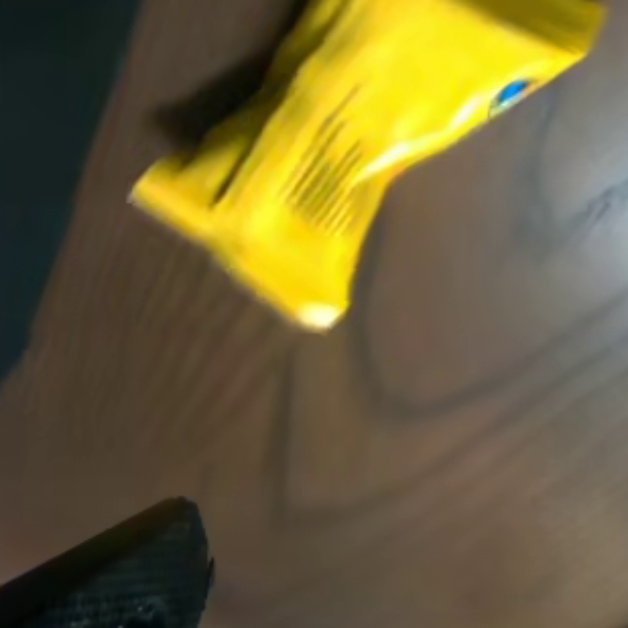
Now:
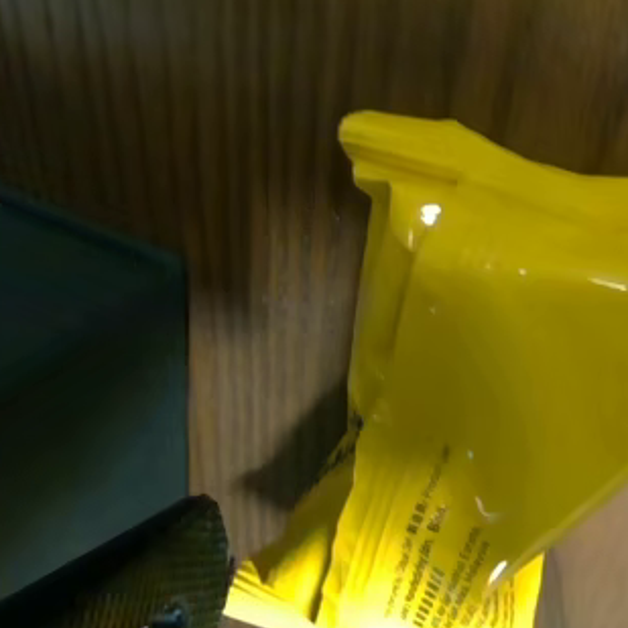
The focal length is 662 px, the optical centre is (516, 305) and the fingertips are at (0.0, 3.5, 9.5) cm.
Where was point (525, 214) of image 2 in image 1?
out of view
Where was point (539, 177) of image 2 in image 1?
out of view
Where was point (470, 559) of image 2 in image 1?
[348, 160]
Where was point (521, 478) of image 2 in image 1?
[397, 112]
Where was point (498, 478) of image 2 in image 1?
[383, 109]
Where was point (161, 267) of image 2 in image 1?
out of view
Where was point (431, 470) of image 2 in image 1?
[342, 99]
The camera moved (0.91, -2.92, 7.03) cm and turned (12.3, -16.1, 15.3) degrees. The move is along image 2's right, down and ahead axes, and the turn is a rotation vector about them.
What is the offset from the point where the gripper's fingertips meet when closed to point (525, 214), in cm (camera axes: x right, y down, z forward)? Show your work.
In image 1: out of view, so can't triangulate
Depth by eye ≈ 7.8 cm
Right of the camera = (x - centre x) × depth / focal length = (525 - 516) × 7.8 / 662 = 0.1 cm
Down from the camera = (y - centre y) × depth / focal length = (214 - 305) × 7.8 / 662 = -1.1 cm
From the fingertips = (right, down, depth) - fingertips = (0.1, -1.1, 7.8) - (0.0, 3.5, 9.5) = (0.1, -4.6, -1.7) cm
Between the fingers? no
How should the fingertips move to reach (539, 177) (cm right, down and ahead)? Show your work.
In image 1: out of view, so can't triangulate
Depth by eye ≈ 8.3 cm
Right of the camera = (x - centre x) × depth / focal length = (539 - 516) × 8.3 / 662 = 0.3 cm
Down from the camera = (y - centre y) × depth / focal length = (177 - 305) × 8.3 / 662 = -1.6 cm
From the fingertips = (right, down, depth) - fingertips = (0.3, -1.6, 8.3) - (0.0, 3.5, 9.5) = (0.3, -5.1, -1.2) cm
Between the fingers? no
